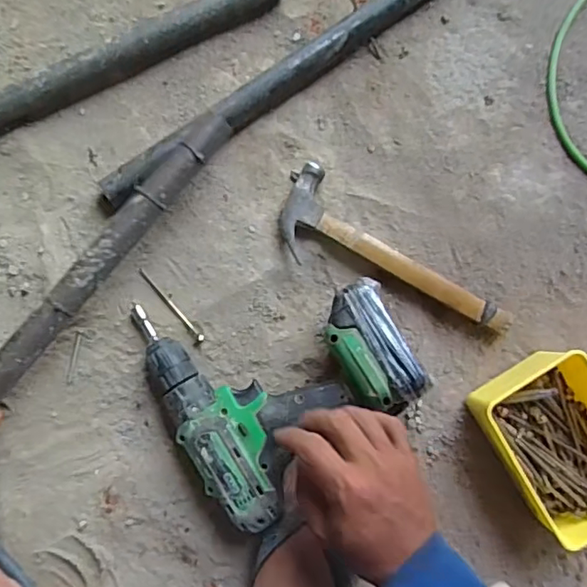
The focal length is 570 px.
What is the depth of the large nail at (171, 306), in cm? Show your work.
Edge pixels: (140, 267), (201, 344)
Physical span ≈ 9.6 cm
Apparent span = √((201 − 140)² + (344 − 267)²) = 98 px
Distance from the camera = focal length × physical span ÷ apparent span = 570 × 9.6 ÷ 98 = 55.8 cm
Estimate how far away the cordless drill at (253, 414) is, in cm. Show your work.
Edge pixels: (137, 303), (259, 533)
Physical span ≈ 23.8 cm
Apparent span = √((259 − 137)² + (533 − 303)²) = 260 px
Distance from the camera = focal length × physical span ÷ apparent span = 570 × 23.8 ÷ 260 = 52.2 cm
